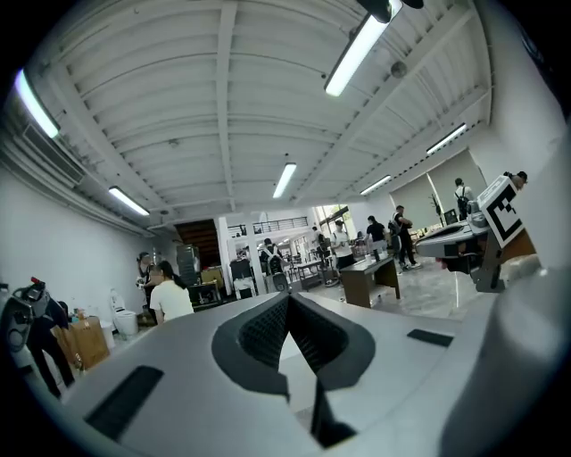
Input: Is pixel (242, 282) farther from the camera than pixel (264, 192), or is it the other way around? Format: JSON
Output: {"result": "pixel (264, 192)"}
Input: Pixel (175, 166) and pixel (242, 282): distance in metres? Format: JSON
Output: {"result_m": 2.64}
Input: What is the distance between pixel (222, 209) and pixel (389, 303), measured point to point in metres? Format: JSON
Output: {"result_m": 4.16}
